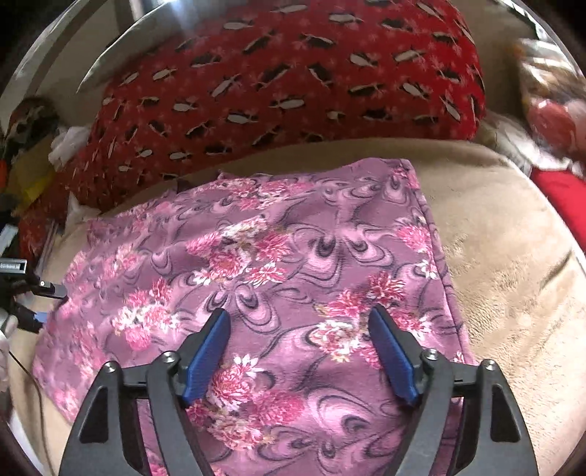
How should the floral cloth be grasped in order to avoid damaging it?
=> Gently, by an edge
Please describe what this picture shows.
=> A purple cloth with pink flowers lies on a tan surface in front of a dark red patterned fabric, with the two dark jaws of a gripper visible at the bottom and part of another device at the left edge.
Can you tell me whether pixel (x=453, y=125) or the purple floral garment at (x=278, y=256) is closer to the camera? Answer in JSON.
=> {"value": "purple floral garment at (x=278, y=256)"}
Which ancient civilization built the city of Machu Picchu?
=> Machu Picchu was built by the Inca civilization.
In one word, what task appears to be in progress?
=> Folding
